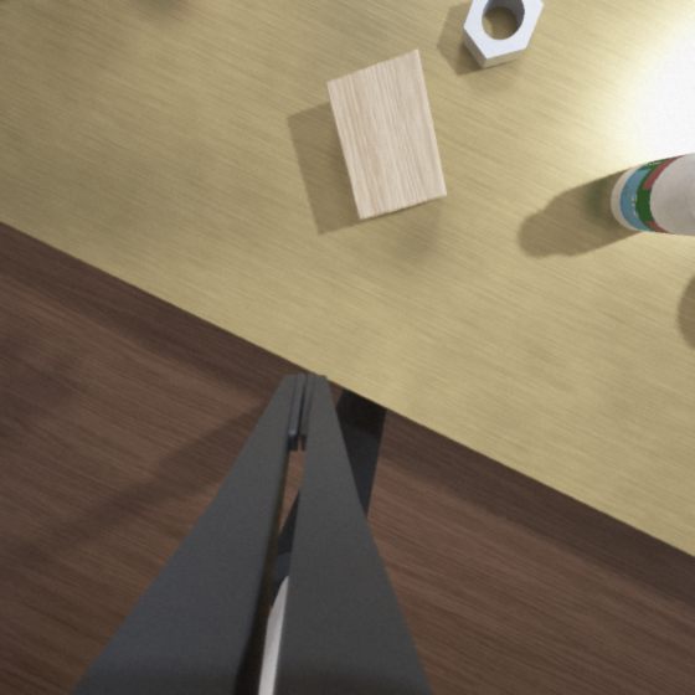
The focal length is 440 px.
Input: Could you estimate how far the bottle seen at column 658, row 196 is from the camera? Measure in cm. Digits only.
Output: 23.2
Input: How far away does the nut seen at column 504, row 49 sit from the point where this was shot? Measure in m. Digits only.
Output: 0.259
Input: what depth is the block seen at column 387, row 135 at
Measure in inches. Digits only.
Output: 10.2
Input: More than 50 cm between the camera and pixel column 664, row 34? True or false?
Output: False.
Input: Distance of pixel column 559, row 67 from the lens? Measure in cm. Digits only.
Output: 27.4
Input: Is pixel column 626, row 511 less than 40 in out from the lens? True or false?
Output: True.
